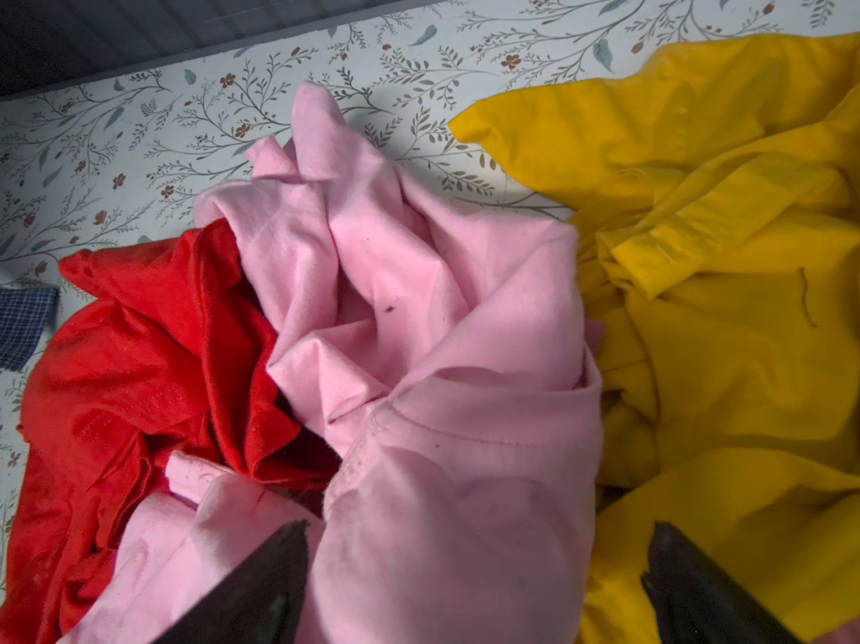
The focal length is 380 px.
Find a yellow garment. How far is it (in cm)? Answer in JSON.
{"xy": [787, 288], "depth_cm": 15.3}
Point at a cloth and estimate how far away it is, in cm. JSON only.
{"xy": [148, 381], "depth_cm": 22.2}
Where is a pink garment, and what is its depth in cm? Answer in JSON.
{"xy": [432, 362], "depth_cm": 14.1}
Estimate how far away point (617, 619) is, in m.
0.125
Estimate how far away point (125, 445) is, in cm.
23.6
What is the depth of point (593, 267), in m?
0.186
